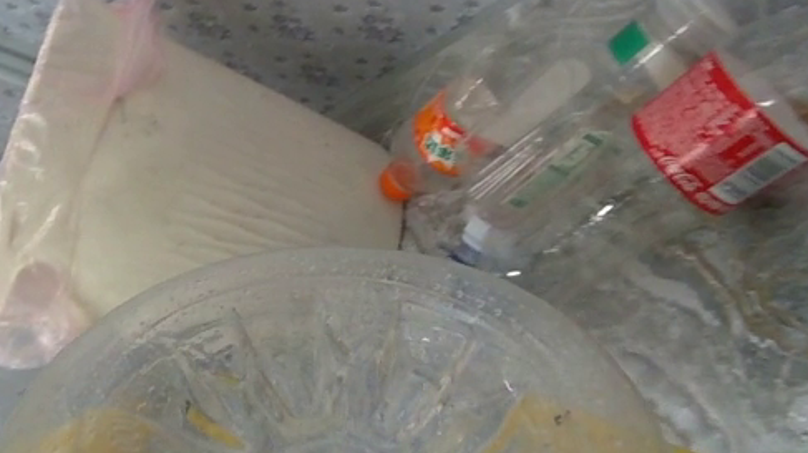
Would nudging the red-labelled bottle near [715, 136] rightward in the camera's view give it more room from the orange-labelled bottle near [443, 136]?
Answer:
Yes
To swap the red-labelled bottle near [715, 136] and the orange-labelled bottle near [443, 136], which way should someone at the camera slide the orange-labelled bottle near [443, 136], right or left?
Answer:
Right
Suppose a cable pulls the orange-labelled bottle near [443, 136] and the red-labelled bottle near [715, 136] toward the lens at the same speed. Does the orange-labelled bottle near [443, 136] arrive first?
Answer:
No
